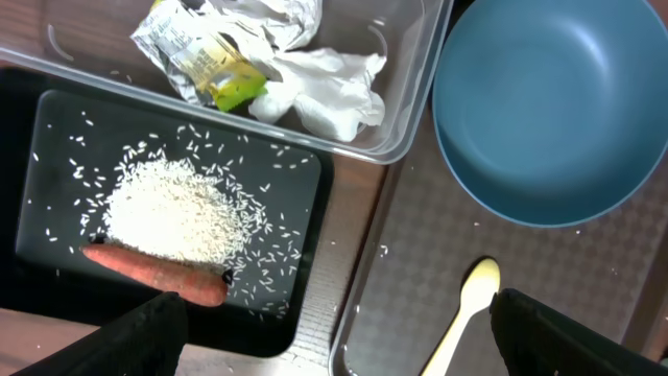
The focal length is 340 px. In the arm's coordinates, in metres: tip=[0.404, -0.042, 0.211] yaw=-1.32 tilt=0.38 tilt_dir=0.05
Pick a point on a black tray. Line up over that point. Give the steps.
Black tray: at (312, 209)
Spot straight below the gripper: (316, 205)
Offset right in the image ≈ -0.004 m
Offset up in the image ≈ -0.003 m
Image right, in the arm's axes = (cos(yaw), sin(yaw)) = (cos(-1.32), sin(-1.32)) = (0.248, -0.969)
Image up, in the arm's axes = (-sin(yaw), cos(yaw)) = (0.969, 0.248)
Move = offset right * image right + offset up * image up = -0.004 * (0.248, -0.969) + (-0.003) * (0.969, 0.248) = (-0.004, 0.003) m
New position = tip + move = (0.404, -0.042) + (-0.004, 0.003) = (0.400, -0.039) m
Distance to move = sqrt((-0.004)^2 + 0.003^2) = 0.005 m
Lined up already (within 0.02 m)? 0.005 < 0.02, so yes
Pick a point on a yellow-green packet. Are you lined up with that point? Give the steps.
Yellow-green packet: at (225, 77)
Spot straight below the gripper: (316, 205)
Offset right in the image ≈ -0.073 m
Offset up in the image ≈ 0.105 m
Image right, in the arm's axes = (cos(yaw), sin(yaw)) = (cos(-1.32), sin(-1.32)) = (0.248, -0.969)
Image up, in the arm's axes = (-sin(yaw), cos(yaw)) = (0.969, 0.248)
Move = offset right * image right + offset up * image up = -0.073 * (0.248, -0.969) + 0.105 * (0.969, 0.248) = (0.084, 0.097) m
New position = tip + move = (0.404, -0.042) + (0.084, 0.097) = (0.488, 0.055) m
Distance to move = sqrt(0.084^2 + 0.097^2) = 0.128 m
Lined up (within 0.02 m)? 0.128 >= 0.02, so no
